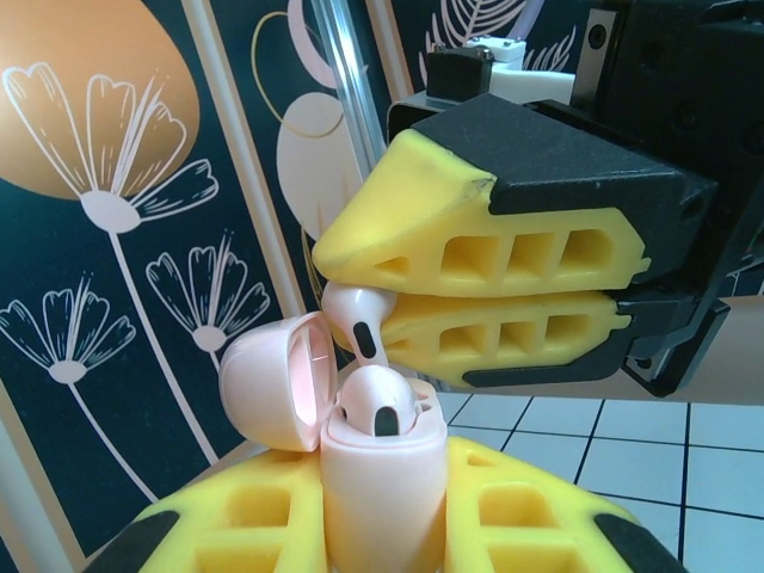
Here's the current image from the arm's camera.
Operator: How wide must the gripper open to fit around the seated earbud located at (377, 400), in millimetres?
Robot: About 12 millimetres
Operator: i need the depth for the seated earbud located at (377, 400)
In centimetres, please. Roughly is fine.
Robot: About 7 centimetres
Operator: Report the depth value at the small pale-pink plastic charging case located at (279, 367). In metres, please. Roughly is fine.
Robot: About 0.07 metres
